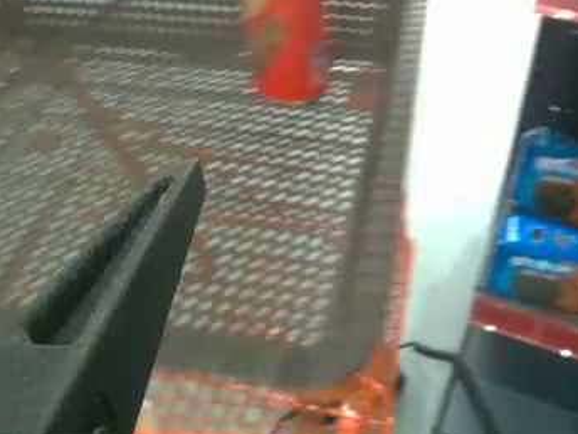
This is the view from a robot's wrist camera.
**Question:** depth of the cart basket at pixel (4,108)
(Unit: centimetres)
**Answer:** 47.6 centimetres

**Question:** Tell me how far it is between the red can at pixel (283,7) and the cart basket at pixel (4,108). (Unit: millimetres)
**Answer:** 251 millimetres

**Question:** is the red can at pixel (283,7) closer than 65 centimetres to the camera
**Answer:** Yes

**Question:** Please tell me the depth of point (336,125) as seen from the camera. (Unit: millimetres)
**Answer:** 417 millimetres

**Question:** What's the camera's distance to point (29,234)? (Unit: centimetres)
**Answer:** 38.8 centimetres

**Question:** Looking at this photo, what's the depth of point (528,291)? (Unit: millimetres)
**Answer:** 567 millimetres

